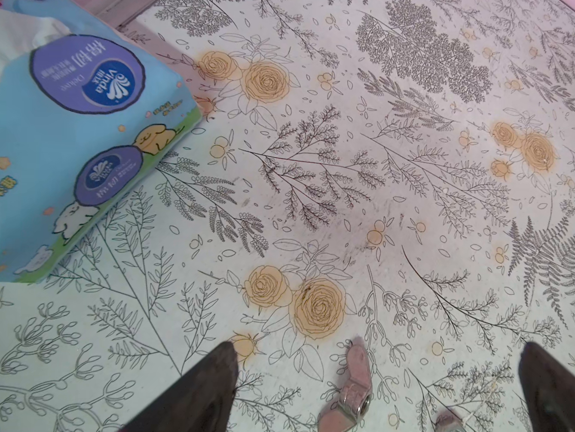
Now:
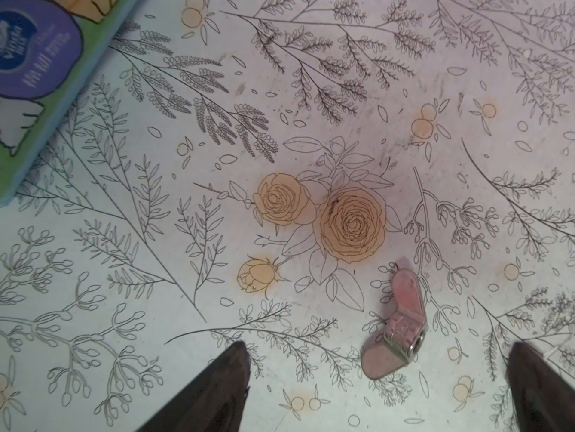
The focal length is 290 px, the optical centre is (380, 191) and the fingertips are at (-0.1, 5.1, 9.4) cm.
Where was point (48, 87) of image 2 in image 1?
[108, 196]
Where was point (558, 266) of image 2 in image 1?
[471, 345]
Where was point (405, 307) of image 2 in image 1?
[356, 375]
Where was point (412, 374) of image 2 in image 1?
out of view
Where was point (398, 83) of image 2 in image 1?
[359, 205]
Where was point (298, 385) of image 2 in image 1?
out of view
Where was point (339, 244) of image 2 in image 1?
[308, 323]
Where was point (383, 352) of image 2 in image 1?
[336, 416]
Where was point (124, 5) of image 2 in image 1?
[173, 142]
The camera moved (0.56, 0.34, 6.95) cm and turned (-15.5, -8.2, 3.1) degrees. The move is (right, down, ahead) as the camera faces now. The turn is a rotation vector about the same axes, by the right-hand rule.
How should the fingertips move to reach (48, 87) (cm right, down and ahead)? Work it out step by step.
Same point in image 1: (108, 196)
Lens distortion: small
Corrected for the turn = (108, 196) rotated by (15.5, 8.2, -3.1) degrees = (171, 132)
Disparity in x = 171 - 48 = 123 px
Pixels from centre = 171 - 380 = -209 px
Depth = (focal length * move right - pixels from centre * move ahead) / disparity = (290 * 0.56 - (-209) * 6.95) / 123 = (162.4 - (-1452.55)) / 123 = 1614.95 / 123 = 13.1 cm
Right of the camera ≈ -15.0 cm
Down from the camera ≈ -4.5 cm
Offset = (right, down, depth) - fingertips = (-15.0, -4.5, 13.1) - (-0.1, 5.1, 9.4) = (-14.9, -9.6, 3.7) cm
Would the fingertips close on that exact spot? no
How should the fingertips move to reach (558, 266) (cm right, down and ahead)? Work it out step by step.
Same point in image 1: (471, 345)
Lens distortion: small
Corrected for the turn = (471, 345) rotated by (15.5, 8.2, -3.1) degrees = (514, 255)
Disparity in x = 514 - 558 = -44 px
Pixels from centre = 514 - 380 = 134 px
Depth = (focal length * move right - pixels from centre * move ahead) / disparity = (290 * 0.56 - 134 * 6.95) / (-44) = (162.4 - 931.3) / (-44) = -768.9 / (-44) = 17.5 cm
Right of the camera ≈ 10.8 cm
Down from the camera ≈ 4.2 cm
Offset = (right, down, depth) - fingertips = (10.8, 4.2, 17.5) - (-0.1, 5.1, 9.4) = (10.9, -0.9, 8.1) cm
Would the fingertips close on that exact spot? no
